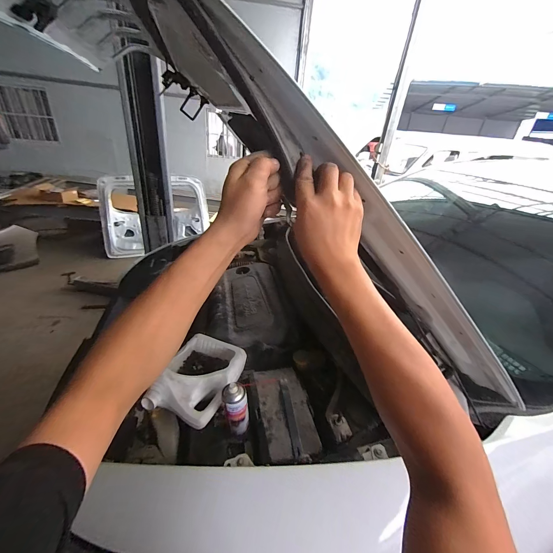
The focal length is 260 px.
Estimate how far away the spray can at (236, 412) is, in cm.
70.0
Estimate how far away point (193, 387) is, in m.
0.76
